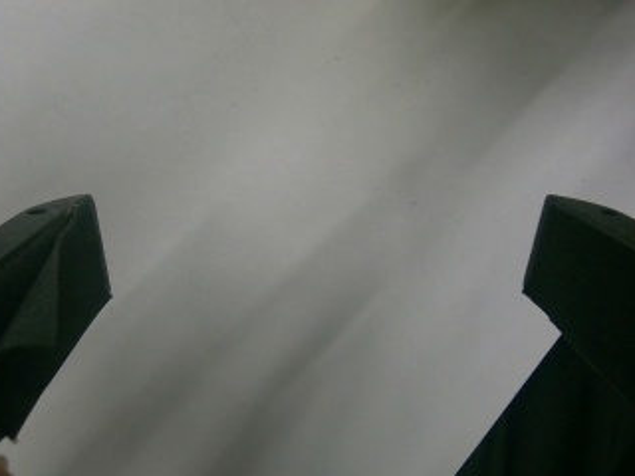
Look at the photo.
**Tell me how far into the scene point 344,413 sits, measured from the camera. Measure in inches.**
5.3 in

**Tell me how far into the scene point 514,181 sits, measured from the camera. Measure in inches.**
5.9 in

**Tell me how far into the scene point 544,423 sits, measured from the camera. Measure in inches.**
6.1 in

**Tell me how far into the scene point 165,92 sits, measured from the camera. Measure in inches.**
4.8 in

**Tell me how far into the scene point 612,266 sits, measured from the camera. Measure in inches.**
2.5 in

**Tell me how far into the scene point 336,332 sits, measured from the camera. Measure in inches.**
5.3 in

